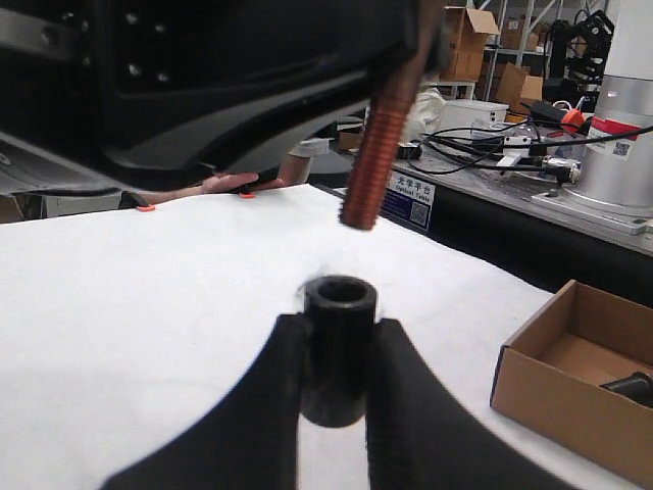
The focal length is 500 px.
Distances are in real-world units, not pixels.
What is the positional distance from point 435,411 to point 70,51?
102 millimetres

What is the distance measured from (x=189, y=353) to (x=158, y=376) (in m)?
0.03

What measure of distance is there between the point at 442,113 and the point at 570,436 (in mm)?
2560

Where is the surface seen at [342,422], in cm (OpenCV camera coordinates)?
(0.2, 4.5, 11.4)

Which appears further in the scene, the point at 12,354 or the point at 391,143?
the point at 12,354

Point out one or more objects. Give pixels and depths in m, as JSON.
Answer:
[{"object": "black sleeve", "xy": [337, 346], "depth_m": 0.108}]

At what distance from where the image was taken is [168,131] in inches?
4.06

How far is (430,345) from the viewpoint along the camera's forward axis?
15.55 inches

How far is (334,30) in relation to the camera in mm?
93

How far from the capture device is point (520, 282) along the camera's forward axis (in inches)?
20.31

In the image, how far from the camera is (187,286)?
455mm

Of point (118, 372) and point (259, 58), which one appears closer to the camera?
point (259, 58)

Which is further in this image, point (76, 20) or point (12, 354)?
point (12, 354)

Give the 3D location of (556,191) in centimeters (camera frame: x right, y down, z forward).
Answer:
(26.5, -3.9, 59.7)

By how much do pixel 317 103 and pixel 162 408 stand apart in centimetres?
26.4

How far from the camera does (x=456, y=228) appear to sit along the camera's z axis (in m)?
0.65

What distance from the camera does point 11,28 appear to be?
0.10 metres

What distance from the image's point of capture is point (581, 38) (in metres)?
1.02
